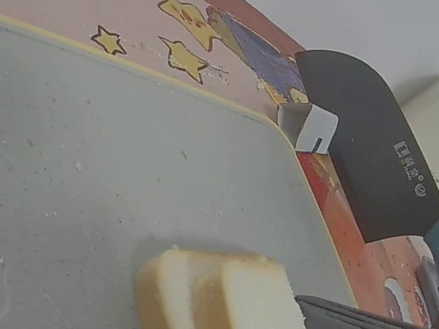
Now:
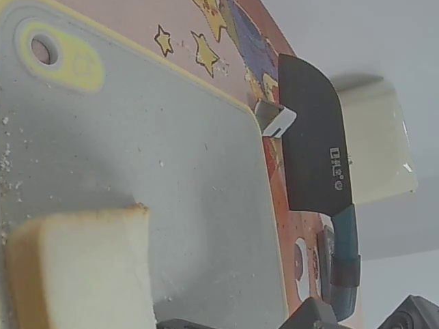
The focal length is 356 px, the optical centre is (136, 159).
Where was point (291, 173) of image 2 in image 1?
[353, 195]
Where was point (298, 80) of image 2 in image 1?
[328, 75]
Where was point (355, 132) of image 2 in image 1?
[431, 144]
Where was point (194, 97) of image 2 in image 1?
[160, 97]
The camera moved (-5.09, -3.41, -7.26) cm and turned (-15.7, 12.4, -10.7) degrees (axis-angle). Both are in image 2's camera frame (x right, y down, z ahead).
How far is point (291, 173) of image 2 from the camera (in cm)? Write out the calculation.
Match in image 1: (353, 195)
Lens distortion: too large to triangulate
Depth ~ 34.9 cm
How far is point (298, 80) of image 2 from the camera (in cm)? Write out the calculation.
Match in image 1: (328, 75)
Lens distortion: too large to triangulate
Depth ~ 33.4 cm
